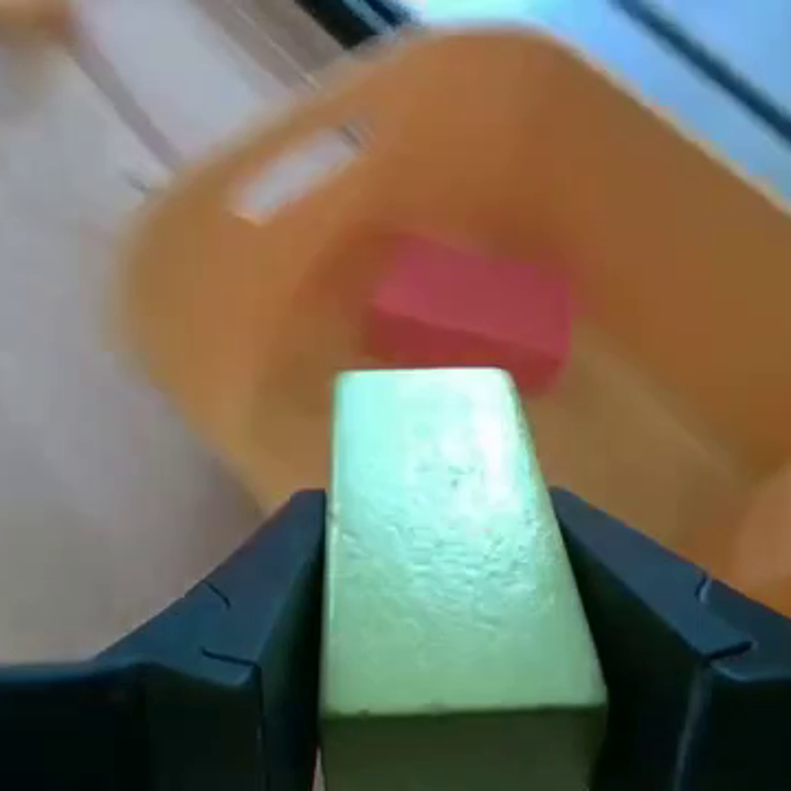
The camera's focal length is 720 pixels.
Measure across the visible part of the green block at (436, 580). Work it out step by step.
True span ~ 2.9 cm
Edge pixels: (326, 580), (572, 580)
Span in the image = 572 - 326 = 246 px
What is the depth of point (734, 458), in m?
0.222
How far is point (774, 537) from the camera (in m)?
0.171
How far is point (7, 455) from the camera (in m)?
0.211
